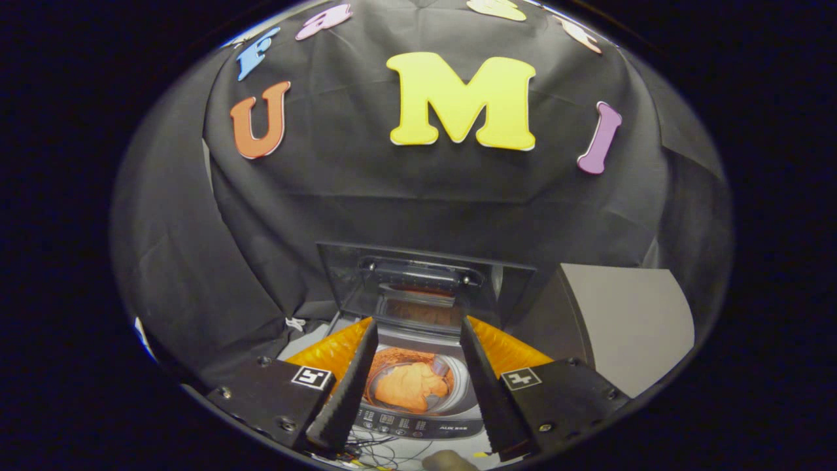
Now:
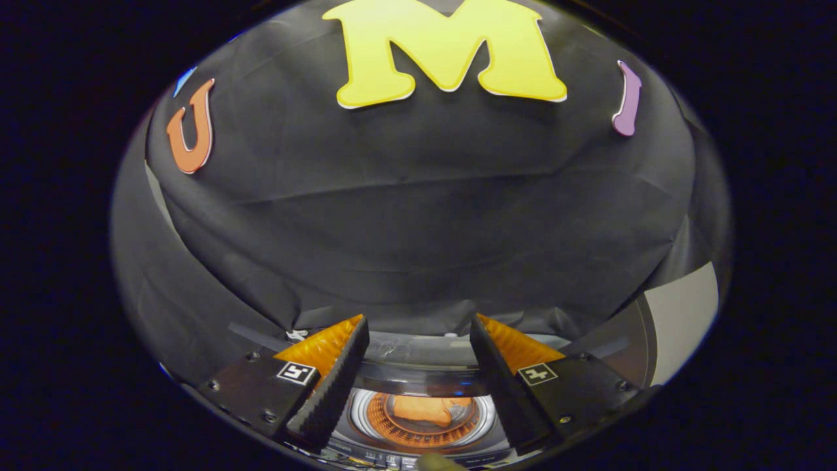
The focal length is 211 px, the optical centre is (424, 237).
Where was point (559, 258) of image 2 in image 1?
[534, 274]
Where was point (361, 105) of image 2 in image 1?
[404, 143]
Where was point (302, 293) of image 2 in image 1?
[311, 284]
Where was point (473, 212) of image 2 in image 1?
[464, 226]
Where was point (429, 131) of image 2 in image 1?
[442, 166]
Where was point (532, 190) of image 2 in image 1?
[508, 213]
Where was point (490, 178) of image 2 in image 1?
[478, 202]
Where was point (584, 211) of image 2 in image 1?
[553, 234]
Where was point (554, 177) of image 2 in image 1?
[526, 205]
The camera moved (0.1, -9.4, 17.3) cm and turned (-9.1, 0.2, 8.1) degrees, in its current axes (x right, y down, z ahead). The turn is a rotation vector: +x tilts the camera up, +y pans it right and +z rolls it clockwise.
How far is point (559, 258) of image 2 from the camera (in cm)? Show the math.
In image 1: (534, 274)
Lens distortion: too large to triangulate
Estimated depth ≈ 58.7 cm
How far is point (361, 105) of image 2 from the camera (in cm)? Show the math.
In image 1: (404, 143)
Lens distortion: too large to triangulate
Estimated depth ≈ 25.1 cm
